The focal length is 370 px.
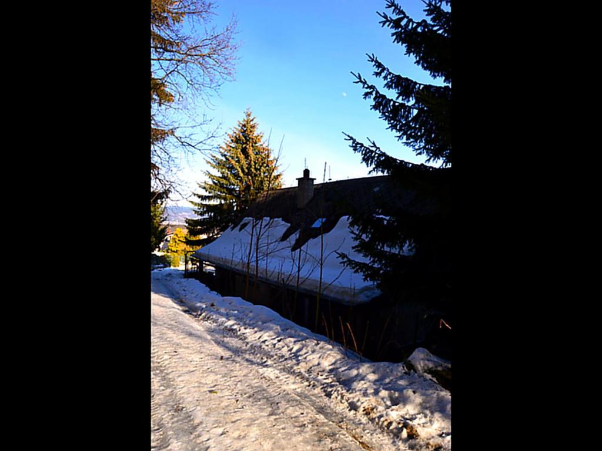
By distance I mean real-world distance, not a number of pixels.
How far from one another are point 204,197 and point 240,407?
79.3ft

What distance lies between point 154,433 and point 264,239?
10930 millimetres

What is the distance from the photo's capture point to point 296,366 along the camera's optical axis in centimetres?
600

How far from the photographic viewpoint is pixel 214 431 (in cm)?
384

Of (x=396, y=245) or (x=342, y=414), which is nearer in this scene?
(x=342, y=414)

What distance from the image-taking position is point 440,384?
5004 millimetres

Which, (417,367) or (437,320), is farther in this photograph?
(437,320)

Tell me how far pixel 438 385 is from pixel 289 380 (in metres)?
2.04

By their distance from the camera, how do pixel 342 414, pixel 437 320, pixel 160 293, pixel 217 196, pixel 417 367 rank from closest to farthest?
1. pixel 342 414
2. pixel 417 367
3. pixel 437 320
4. pixel 160 293
5. pixel 217 196

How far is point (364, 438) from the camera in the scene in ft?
12.5

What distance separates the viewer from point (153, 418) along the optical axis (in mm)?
4105

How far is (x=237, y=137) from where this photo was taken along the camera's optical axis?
2745cm

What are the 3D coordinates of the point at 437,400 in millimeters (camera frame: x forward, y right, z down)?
(4465, 1631, 2094)

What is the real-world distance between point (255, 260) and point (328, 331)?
481 cm

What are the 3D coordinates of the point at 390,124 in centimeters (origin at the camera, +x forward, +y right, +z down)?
(589, 141, -160)

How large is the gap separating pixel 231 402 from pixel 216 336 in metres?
3.43

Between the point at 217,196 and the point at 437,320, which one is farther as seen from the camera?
the point at 217,196

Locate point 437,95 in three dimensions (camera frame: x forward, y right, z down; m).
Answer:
(5.63, 2.06, -1.96)

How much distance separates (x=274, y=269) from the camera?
38.6 ft

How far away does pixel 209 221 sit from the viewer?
27.4m

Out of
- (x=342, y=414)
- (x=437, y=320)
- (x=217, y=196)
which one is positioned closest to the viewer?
(x=342, y=414)

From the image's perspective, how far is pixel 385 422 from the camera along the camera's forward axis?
414cm

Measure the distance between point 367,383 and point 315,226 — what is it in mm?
8350
